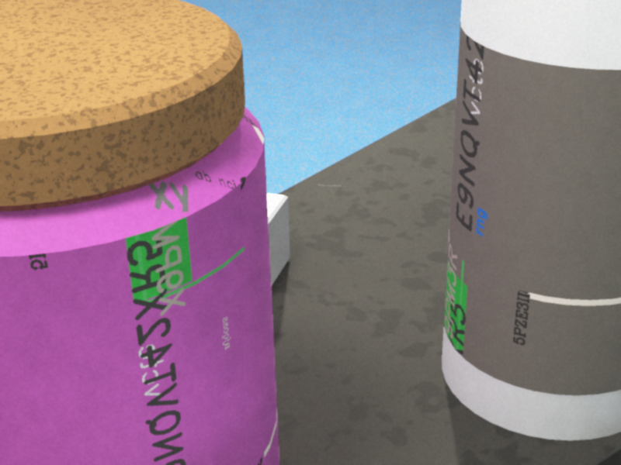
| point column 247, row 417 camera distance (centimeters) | 19.2 |
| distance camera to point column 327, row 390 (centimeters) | 28.0 |
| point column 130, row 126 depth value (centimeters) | 15.0 |
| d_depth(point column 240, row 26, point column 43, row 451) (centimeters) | 244.0 |
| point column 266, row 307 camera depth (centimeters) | 19.4 |
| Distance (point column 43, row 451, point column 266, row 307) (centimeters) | 5.0 |
